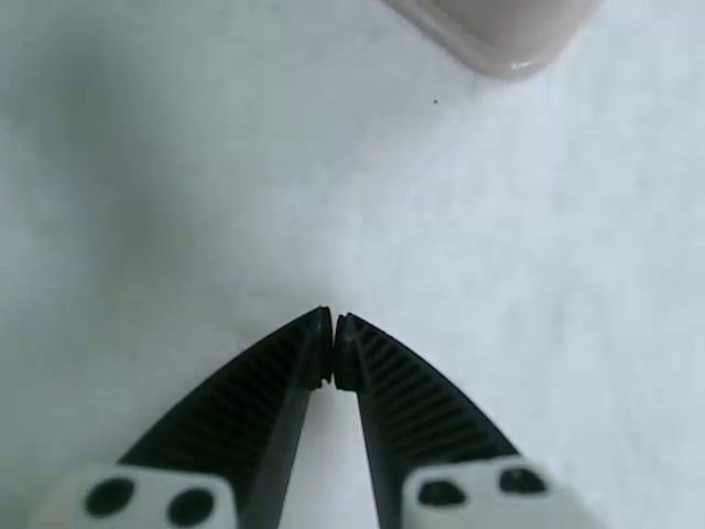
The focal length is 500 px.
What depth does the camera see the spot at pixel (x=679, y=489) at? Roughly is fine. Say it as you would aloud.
Sixteen centimetres.
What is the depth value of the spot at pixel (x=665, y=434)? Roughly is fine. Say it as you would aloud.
Sixteen centimetres.
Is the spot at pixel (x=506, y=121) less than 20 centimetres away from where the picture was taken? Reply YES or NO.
YES.
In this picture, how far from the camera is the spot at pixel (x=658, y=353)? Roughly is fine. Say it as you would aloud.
Sixteen centimetres.
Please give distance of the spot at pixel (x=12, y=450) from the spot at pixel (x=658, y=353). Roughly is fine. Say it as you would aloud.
Twenty centimetres.
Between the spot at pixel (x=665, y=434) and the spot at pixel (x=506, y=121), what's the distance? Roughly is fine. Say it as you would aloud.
Eleven centimetres.
